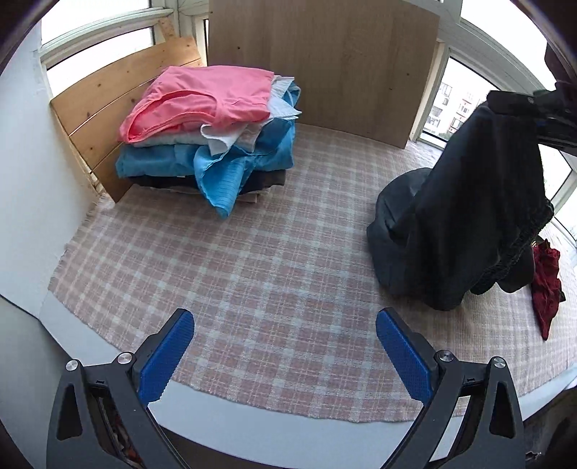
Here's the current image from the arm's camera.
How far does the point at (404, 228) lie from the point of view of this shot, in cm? 25.5 centimetres.
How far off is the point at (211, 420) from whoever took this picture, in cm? 17.4 centimetres.
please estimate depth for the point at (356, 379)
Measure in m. 0.205 metres.
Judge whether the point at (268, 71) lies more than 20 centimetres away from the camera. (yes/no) Yes.
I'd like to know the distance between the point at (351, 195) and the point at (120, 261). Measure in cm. 39.3 centimetres.
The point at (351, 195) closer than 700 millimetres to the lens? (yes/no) Yes.
